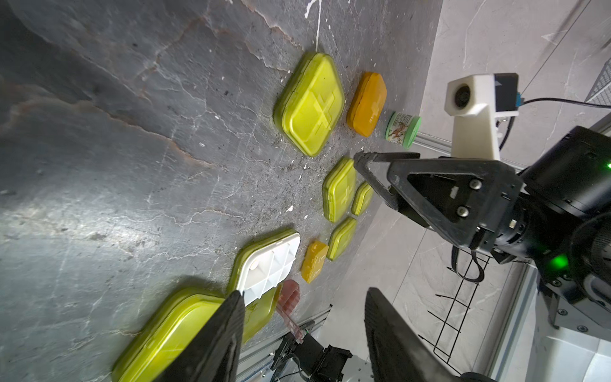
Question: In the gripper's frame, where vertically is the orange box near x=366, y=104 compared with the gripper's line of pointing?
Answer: 4.9 centimetres up

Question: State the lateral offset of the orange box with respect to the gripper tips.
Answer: 7.9 centimetres to the right

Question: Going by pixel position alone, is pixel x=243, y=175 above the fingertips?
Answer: yes

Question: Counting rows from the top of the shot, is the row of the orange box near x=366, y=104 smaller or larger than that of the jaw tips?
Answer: smaller

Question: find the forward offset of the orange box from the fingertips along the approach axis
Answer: 22.2 centimetres

